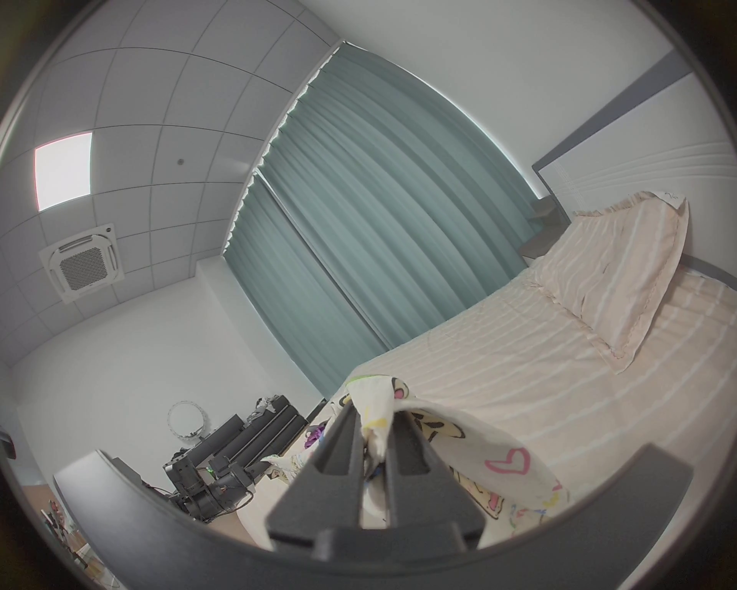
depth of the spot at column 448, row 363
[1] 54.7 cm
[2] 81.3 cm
[2]
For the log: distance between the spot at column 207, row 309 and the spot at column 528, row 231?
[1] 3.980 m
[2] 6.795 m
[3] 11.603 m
[1]
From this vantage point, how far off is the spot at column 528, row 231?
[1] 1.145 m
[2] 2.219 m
[1]
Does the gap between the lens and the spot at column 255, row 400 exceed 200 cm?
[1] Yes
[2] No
[1]
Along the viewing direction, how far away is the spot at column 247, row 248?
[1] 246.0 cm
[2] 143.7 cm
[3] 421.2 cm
[1]
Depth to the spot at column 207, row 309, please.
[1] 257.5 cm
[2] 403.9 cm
[1]
